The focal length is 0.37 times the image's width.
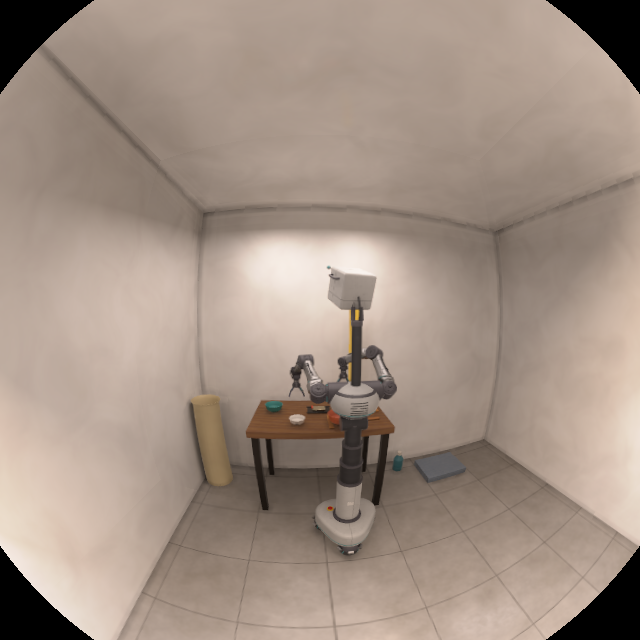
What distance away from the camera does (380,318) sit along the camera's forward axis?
2069 mm

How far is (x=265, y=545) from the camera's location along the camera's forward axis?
3.463ft

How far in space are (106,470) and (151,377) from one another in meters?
0.683

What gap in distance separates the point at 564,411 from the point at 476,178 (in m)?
2.078

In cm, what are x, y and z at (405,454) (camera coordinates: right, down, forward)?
(91.7, 144.3, 213.5)

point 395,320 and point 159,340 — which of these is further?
point 395,320

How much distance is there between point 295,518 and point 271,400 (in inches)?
41.33

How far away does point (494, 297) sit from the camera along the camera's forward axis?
2.150 metres

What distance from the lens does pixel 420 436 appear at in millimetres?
2138

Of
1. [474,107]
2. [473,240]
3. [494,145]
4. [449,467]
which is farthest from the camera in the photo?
[473,240]

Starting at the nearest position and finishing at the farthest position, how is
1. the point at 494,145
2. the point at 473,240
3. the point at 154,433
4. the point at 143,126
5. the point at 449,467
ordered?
the point at 143,126 → the point at 494,145 → the point at 154,433 → the point at 449,467 → the point at 473,240

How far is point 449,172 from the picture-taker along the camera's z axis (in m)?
1.237

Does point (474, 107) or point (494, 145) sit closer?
point (474, 107)

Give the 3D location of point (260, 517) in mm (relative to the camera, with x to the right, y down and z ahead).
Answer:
(-461, 1530, 1338)

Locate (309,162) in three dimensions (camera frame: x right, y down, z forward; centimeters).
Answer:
(-6.8, -102.0, 129.4)

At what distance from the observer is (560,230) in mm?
1191

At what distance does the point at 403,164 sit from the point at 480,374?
88.32 inches

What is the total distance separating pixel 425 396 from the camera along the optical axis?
2.124 meters

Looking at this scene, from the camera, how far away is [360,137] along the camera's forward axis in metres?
1.023

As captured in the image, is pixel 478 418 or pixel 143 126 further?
pixel 478 418

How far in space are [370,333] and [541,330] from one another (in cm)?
173.8

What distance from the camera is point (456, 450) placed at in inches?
83.29

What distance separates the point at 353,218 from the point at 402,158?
2.868 feet
